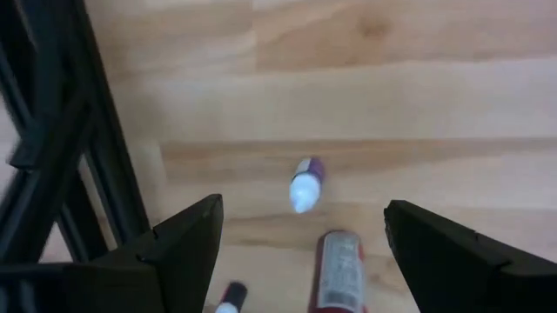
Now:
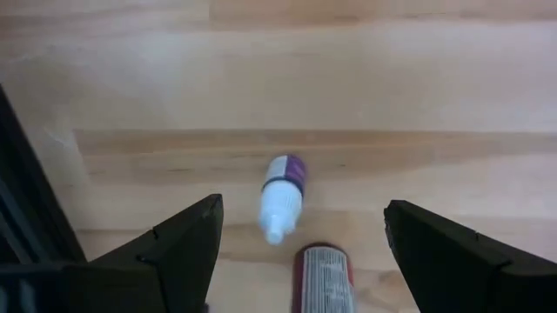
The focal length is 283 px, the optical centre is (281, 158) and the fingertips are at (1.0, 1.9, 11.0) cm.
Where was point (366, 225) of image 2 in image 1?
[374, 213]
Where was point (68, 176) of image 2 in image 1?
[152, 178]
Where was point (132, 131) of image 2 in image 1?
[200, 143]
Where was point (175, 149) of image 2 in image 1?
[229, 155]
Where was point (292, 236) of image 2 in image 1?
[315, 224]
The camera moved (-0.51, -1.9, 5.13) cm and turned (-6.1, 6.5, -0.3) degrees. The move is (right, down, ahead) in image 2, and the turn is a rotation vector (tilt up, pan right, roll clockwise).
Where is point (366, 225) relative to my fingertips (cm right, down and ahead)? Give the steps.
Match in image 1: (374, 213)
Lens distortion: small
Without the rotation = (374, 213) rotated by (6.1, -6.5, 0.3) degrees = (338, 181)
Shift in y = 181 - 225 = -44 px
Pixels from centre = 181 - 158 = 23 px
Depth = (focal length * move down - pixels from centre * move ahead) / shift = (283 * (-1.9) - 23 * 5.13) / (-44) = (-537.7 - 117.99) / (-44) = -655.69 / (-44) = 14.9 cm
Right of the camera = (x - centre x) * depth / focal length = (366 - 281) * 14.9 / 283 = 4.5 cm
Down from the camera = (y - centre y) * depth / focal length = (225 - 158) * 14.9 / 283 = 3.5 cm
Offset = (right, down, depth) - fingertips = (4.5, 3.5, 14.9) - (1.0, 1.9, 11.0) = (3.5, 1.6, 3.9) cm
Between the fingers? no
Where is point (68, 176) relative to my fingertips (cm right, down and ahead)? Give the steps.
Match in image 1: (152, 178)
Lens distortion: small
Without the rotation = (152, 178) rotated by (6.1, -6.5, 0.3) degrees = (111, 147)
Shift in x = 111 - 68 = 43 px
Pixels from centre = 111 - 281 = -170 px
Depth = (focal length * move right - pixels from centre * move ahead) / shift = (283 * (-0.51) - (-170) * 5.13) / 43 = (-144.33 - (-872.1)) / 43 = 727.77 / 43 = 16.9 cm
Right of the camera: about -12.9 cm
Down from the camera: about 1.1 cm
Offset = (right, down, depth) - fingertips = (-12.9, 1.1, 16.9) - (1.0, 1.9, 11.0) = (-13.9, -0.8, 5.9) cm
Between the fingers? no
